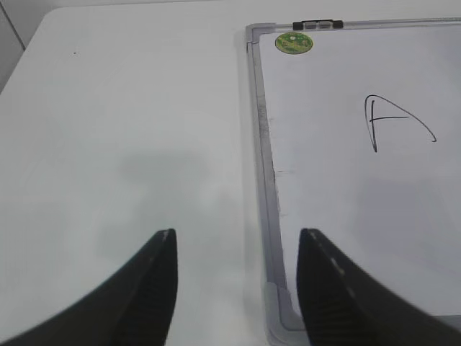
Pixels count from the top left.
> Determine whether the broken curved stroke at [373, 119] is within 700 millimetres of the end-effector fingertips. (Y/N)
Y
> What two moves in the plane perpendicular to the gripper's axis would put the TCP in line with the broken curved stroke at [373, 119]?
168 millimetres right, then 31 millimetres down
